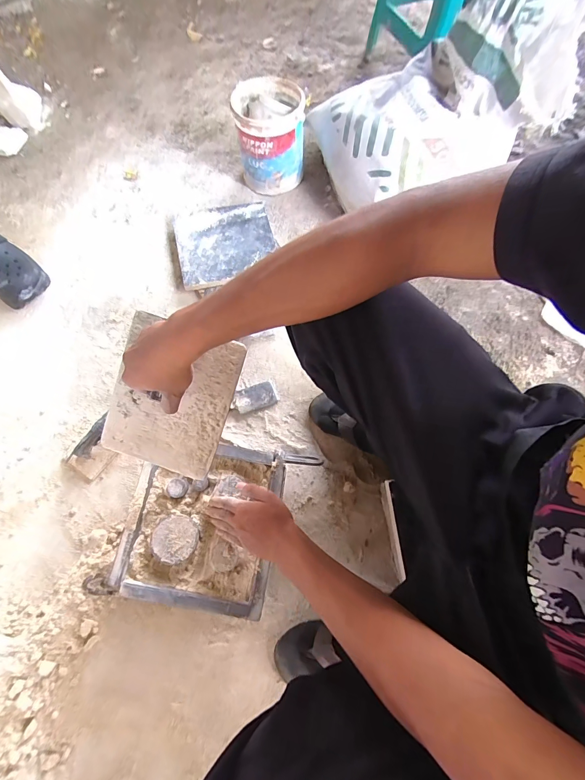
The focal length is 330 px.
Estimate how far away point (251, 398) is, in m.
0.727
